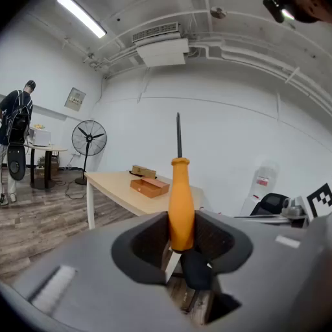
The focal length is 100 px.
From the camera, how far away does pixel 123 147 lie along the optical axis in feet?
6.262

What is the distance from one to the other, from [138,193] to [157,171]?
34.99 inches

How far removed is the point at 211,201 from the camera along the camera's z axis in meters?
1.242

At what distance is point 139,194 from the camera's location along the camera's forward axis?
69.4 centimetres

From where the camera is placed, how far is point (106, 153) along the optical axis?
2.122m

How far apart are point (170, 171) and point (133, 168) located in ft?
1.840

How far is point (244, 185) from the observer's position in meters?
1.069

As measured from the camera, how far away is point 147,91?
1760 millimetres

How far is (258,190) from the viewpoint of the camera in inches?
33.98

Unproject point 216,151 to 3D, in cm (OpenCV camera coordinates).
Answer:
(69.5, -20.5, 123.7)

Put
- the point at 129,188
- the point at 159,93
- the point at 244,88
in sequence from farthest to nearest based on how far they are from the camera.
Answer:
the point at 159,93 > the point at 244,88 > the point at 129,188

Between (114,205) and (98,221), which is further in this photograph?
(114,205)

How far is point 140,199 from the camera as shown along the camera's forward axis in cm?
62.0

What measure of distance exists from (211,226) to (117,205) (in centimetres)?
190.7

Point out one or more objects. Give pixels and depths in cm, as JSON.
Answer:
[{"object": "screwdriver", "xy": [180, 208], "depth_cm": 10.0}]

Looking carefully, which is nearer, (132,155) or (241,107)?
(241,107)

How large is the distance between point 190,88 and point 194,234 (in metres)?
1.993

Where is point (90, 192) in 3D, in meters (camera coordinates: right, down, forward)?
(-0.725, 0.252, 0.801)
